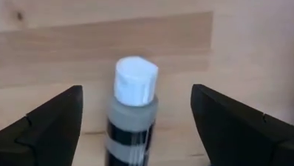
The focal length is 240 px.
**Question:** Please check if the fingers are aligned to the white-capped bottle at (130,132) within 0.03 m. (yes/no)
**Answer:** No

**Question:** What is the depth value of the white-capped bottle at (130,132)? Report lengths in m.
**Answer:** Roughly 0.157 m

